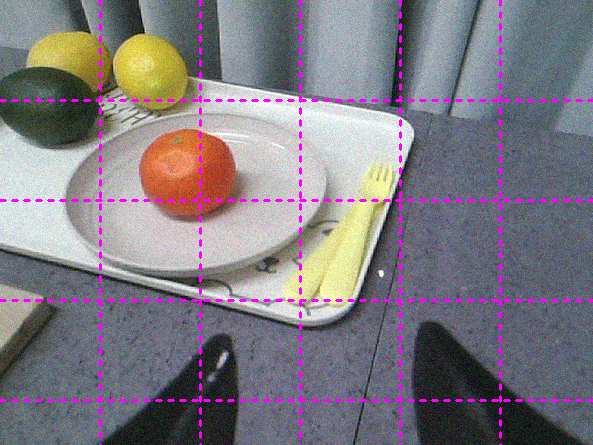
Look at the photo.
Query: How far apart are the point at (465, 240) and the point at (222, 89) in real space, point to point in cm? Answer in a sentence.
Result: That's roughly 30.7 cm.
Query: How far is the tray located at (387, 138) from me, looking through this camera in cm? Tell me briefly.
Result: Roughly 53.2 cm.
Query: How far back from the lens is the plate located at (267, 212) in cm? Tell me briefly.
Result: 45.4 cm.
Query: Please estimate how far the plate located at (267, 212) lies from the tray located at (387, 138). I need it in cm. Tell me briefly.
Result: Roughly 15.2 cm.
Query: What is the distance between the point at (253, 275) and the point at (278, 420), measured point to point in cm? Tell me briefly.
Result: Approximately 11.2 cm.
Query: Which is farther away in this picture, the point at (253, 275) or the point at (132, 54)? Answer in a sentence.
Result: The point at (132, 54) sits farther back.
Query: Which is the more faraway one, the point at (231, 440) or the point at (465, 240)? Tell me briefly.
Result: Farther: the point at (465, 240)
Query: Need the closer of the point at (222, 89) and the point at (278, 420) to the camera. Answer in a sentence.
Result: The point at (278, 420) is closest.
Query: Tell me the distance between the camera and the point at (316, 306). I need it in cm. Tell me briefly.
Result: Estimated at 37.1 cm.
